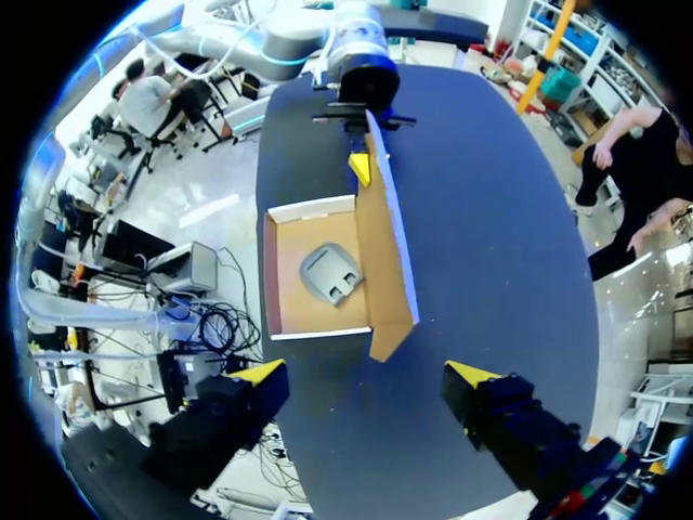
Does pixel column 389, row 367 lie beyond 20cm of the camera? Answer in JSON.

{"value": true}

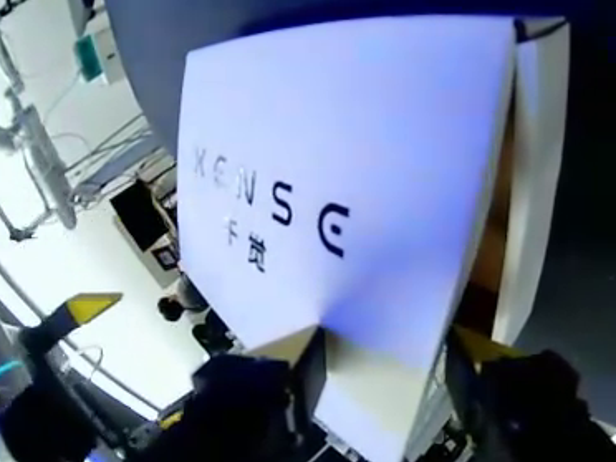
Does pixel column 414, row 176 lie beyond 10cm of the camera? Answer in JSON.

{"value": false}

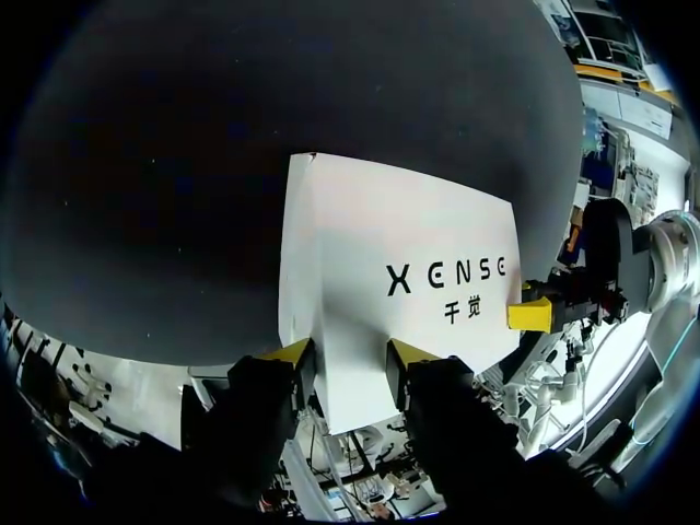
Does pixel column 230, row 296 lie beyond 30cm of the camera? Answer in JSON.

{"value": false}

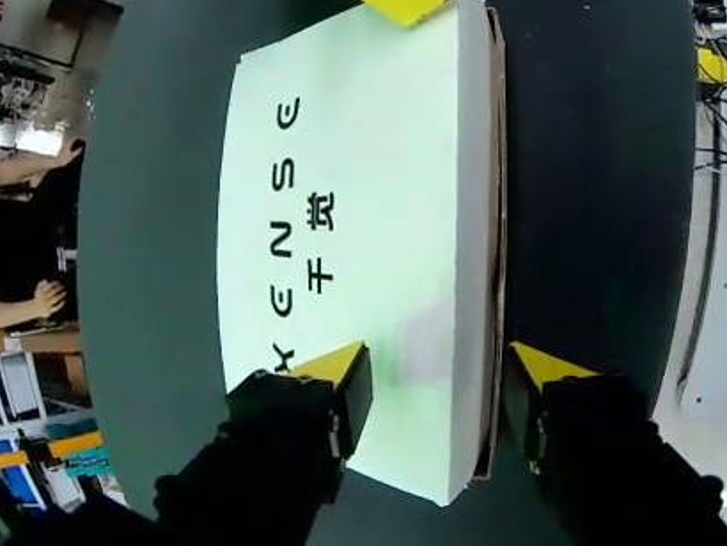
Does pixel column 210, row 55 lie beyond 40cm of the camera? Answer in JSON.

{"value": false}

